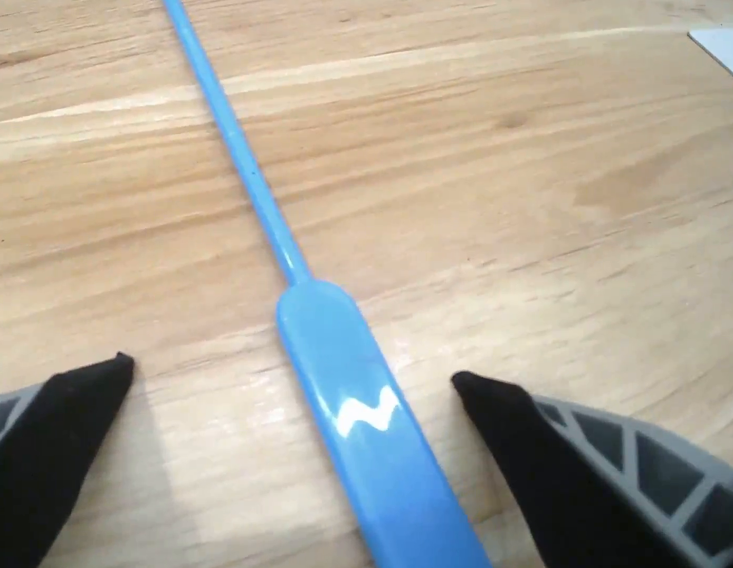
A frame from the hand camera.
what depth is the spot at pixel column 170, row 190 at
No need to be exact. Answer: Estimated at 15 cm.
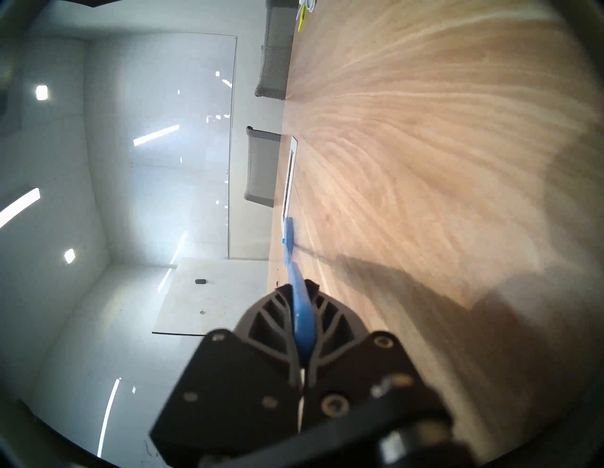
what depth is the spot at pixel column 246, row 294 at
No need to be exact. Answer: Estimated at 275 cm.
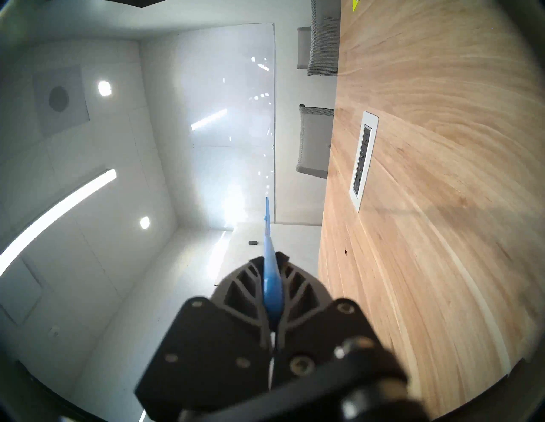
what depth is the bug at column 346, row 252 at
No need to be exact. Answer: Estimated at 65 cm.
